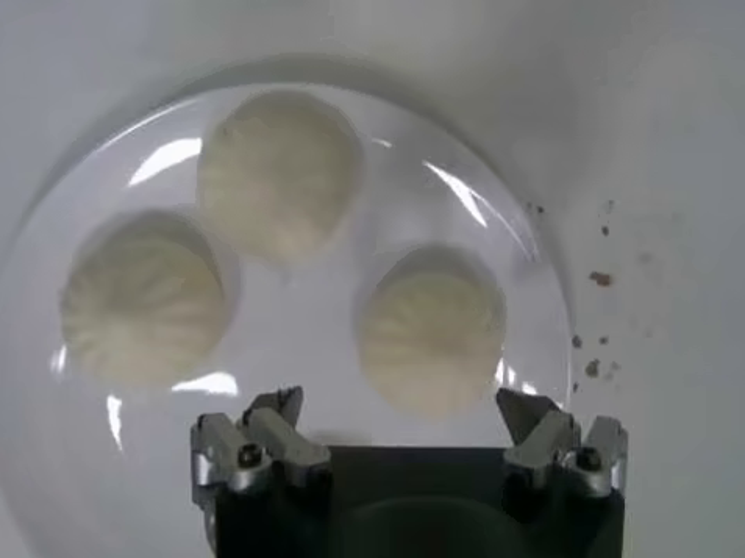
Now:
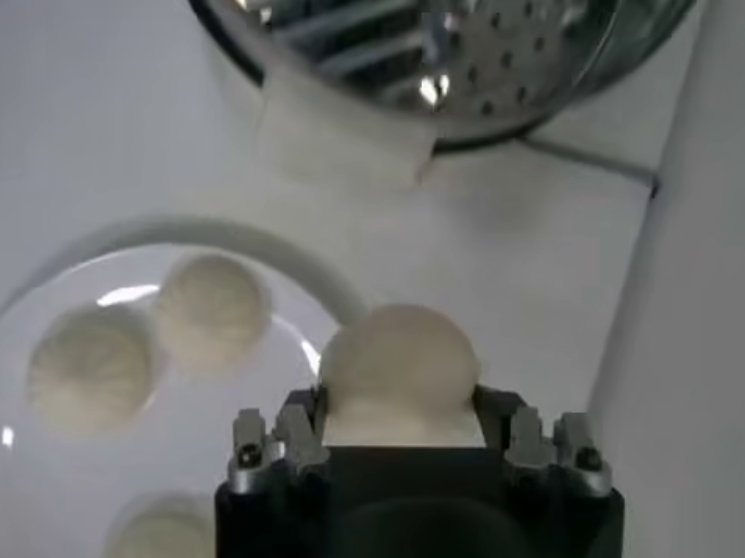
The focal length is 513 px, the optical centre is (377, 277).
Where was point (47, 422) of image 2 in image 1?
[113, 385]
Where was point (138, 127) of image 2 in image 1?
out of view
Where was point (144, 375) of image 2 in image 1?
[217, 290]
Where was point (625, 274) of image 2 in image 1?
out of view
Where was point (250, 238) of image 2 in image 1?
[299, 57]
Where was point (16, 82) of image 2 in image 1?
out of view
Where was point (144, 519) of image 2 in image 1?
hidden
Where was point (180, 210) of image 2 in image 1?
[188, 45]
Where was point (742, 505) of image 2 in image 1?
out of view
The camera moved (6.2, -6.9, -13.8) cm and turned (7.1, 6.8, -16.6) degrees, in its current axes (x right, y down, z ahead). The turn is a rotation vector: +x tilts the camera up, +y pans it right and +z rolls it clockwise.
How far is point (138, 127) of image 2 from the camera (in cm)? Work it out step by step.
Same point in image 1: out of view, so can't triangulate
Depth by eye: about 42.2 cm
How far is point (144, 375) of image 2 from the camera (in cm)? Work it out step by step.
Same point in image 1: (217, 290)
Lens distortion: small
Corrected for the turn = (217, 290) rotated by (-7.1, -6.8, 16.6) degrees = (141, 297)
Disparity in y = 297 - 375 = -78 px
Pixels from centre = 297 - 277 = 20 px
Depth = (focal length * move down - pixels from centre * move ahead) / disparity = (513 * (-6.9) - 20 * (-13.8)) / (-78) = (-3539.7 - (-276)) / (-78) = -3263.7 / (-78) = 41.8 cm
